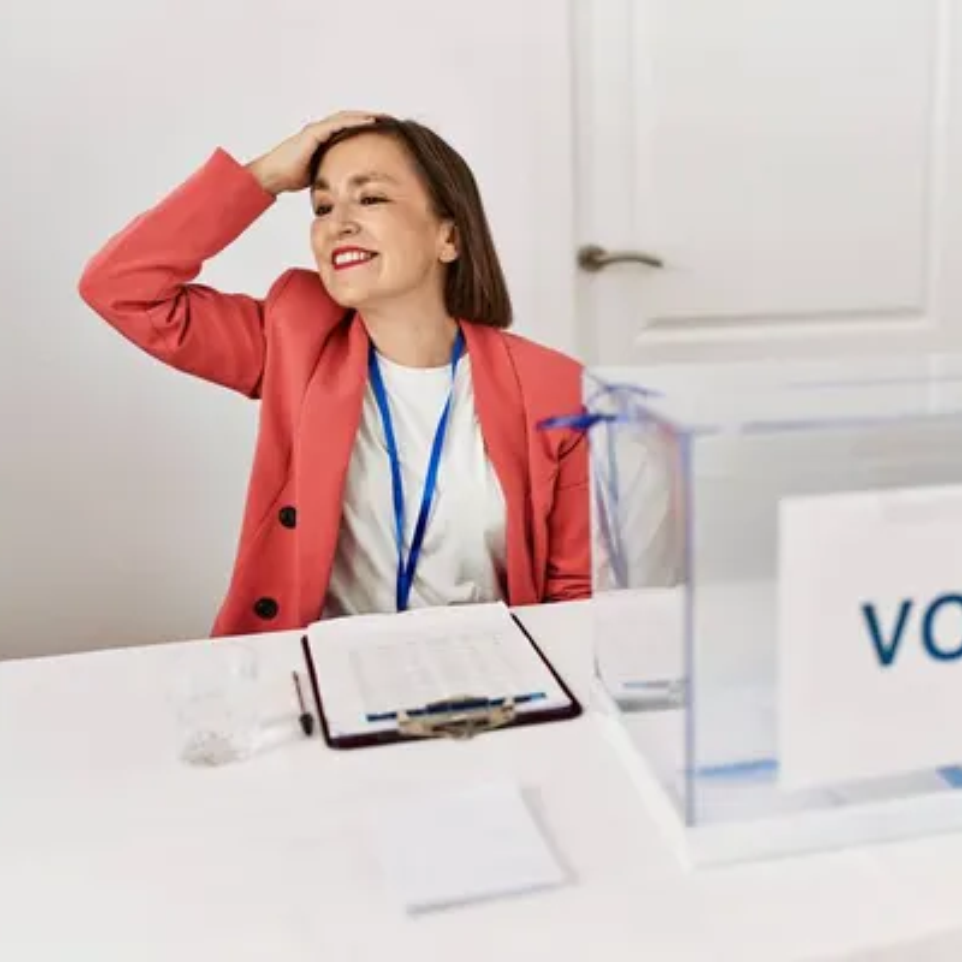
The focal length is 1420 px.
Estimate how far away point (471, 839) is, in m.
0.845
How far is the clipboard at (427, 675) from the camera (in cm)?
104.6
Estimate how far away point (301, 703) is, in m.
1.039
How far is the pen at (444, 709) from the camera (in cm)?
105.9
